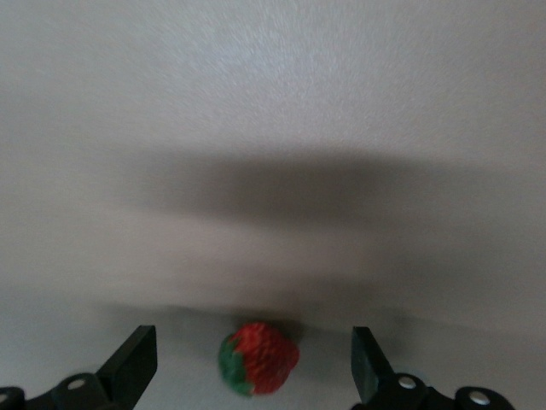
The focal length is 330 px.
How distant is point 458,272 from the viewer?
152mm

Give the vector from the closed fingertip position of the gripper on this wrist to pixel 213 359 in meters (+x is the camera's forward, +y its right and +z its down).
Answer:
(0.006, -0.022, 0.016)

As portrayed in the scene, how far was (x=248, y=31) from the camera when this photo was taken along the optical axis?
0.129m

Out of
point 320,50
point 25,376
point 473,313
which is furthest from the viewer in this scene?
point 25,376

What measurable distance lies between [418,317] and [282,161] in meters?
0.100

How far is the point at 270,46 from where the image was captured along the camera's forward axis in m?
0.130

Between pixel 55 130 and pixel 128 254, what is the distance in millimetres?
63

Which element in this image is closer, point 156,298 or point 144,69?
point 144,69

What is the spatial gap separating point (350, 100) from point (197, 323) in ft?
0.416

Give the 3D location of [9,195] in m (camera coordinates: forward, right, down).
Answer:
(0.152, -0.123, -0.006)

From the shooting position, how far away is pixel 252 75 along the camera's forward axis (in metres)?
0.134

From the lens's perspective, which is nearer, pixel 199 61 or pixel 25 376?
pixel 199 61

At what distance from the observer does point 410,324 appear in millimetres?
160

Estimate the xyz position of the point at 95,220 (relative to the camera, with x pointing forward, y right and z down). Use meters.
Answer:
(0.153, -0.084, 0.006)

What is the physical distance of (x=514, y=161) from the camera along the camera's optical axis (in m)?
0.138

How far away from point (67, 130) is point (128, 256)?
62 millimetres

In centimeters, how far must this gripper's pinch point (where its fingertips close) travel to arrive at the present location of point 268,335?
1.8

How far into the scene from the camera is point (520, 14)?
124 millimetres

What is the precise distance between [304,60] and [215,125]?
0.045 meters

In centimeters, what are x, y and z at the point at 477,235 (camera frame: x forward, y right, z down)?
(14.7, 9.0, 1.2)

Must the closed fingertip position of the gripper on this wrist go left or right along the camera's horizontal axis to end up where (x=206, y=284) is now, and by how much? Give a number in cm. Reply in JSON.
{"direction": "left", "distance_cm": 2.3}

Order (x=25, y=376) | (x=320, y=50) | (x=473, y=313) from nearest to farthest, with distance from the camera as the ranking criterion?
(x=320, y=50) < (x=473, y=313) < (x=25, y=376)

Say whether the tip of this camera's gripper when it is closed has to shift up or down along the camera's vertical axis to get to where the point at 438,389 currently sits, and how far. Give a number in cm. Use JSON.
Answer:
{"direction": "down", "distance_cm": 3.1}

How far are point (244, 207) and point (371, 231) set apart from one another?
58 mm

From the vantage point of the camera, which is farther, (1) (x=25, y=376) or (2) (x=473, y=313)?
(1) (x=25, y=376)

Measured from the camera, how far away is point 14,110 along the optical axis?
0.465 feet

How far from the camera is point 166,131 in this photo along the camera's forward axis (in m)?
0.141
